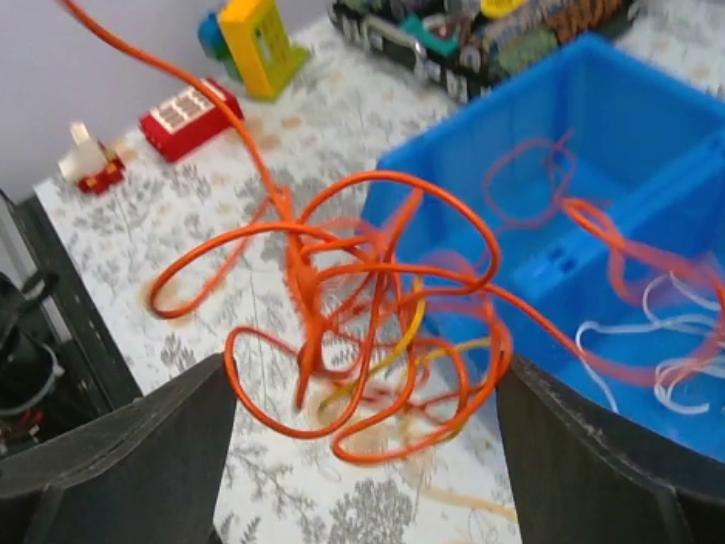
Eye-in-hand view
range to the surface at (643, 391) (cm): 40.6
measured depth of the surface at (551, 490) (cm): 10.4
range to the surface at (419, 79) (cm): 67.2
camera distance difference the surface at (458, 127) vs the surface at (663, 456) (cm): 36.7
the surface at (224, 249) depth (from camera) (cm): 57.5
